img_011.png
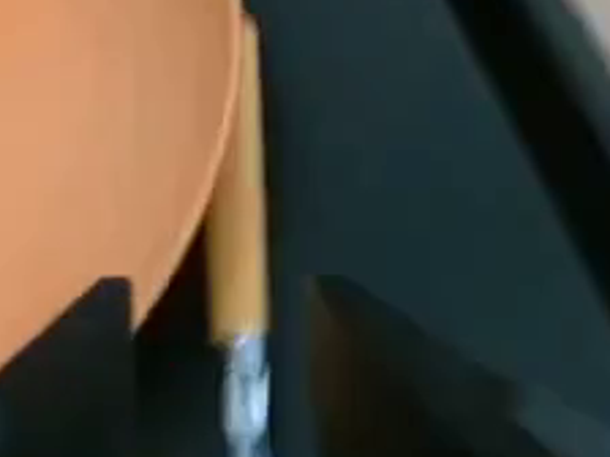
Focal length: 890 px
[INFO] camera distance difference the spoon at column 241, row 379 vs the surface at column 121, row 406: 5 in
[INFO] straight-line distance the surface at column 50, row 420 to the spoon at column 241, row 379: 6 in
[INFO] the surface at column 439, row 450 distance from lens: 3 in
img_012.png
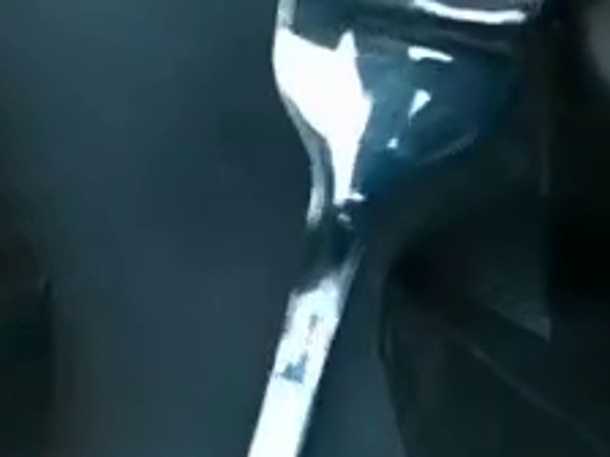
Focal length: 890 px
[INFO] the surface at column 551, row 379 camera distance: 3 in
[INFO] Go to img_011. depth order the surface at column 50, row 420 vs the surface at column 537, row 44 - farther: The surface at column 537, row 44
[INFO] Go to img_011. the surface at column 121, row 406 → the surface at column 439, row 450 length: 1 in
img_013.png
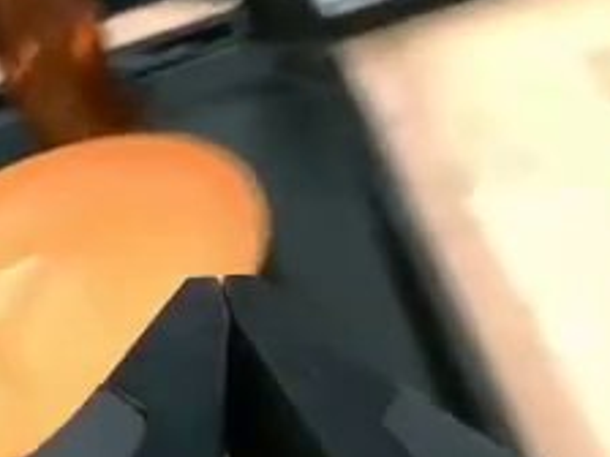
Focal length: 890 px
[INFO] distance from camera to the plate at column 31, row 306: 19 in
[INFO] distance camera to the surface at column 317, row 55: 24 in
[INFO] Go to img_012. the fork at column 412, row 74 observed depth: 4 in
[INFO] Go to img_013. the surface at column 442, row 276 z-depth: 16 in
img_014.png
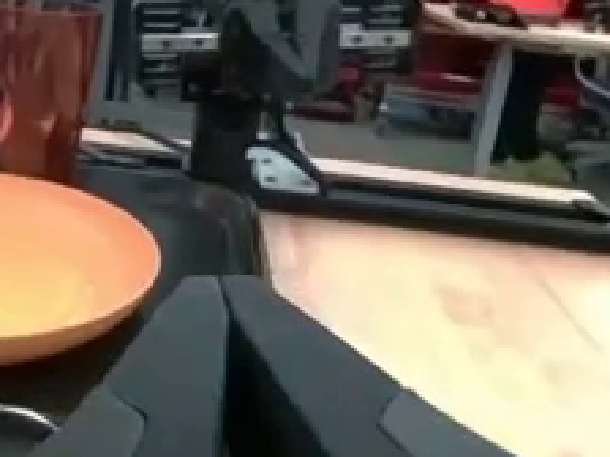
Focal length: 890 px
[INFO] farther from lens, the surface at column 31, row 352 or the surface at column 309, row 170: The surface at column 309, row 170
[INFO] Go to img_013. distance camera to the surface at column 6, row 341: 18 in
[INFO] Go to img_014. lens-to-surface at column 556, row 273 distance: 29 in
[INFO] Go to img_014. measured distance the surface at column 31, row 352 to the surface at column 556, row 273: 17 in
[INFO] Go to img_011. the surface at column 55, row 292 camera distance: 9 in
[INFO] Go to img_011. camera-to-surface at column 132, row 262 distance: 9 in
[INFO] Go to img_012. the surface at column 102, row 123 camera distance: 5 in
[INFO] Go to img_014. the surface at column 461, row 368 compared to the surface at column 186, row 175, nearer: The surface at column 461, row 368
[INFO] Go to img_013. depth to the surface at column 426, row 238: 17 in
